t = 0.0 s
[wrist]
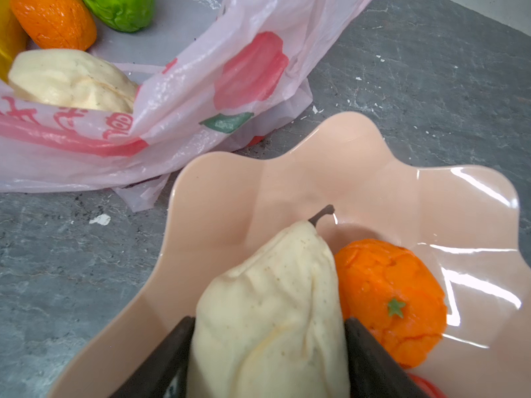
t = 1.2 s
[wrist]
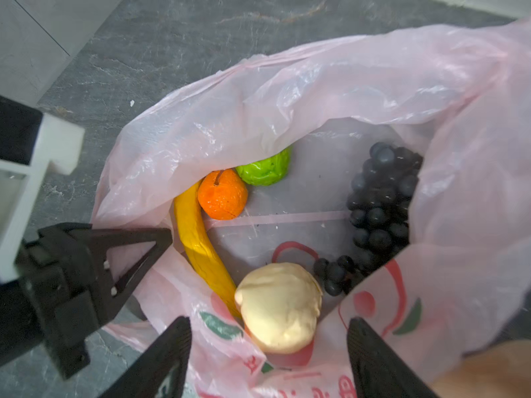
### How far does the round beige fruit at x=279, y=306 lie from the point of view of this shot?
174 millimetres

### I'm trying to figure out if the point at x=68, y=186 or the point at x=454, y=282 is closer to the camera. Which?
The point at x=454, y=282

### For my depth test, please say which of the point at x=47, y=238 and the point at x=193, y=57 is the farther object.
The point at x=193, y=57

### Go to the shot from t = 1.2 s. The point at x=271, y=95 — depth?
177 millimetres

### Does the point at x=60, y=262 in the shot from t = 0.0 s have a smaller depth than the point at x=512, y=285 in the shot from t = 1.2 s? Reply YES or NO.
NO

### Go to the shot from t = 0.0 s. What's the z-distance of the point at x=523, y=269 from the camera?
129 millimetres

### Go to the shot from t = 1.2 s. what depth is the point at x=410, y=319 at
143 millimetres

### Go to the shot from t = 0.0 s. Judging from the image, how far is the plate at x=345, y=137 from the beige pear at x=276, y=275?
94 millimetres

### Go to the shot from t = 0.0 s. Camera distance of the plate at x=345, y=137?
136 millimetres

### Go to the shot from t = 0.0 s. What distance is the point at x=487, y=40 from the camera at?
324 millimetres

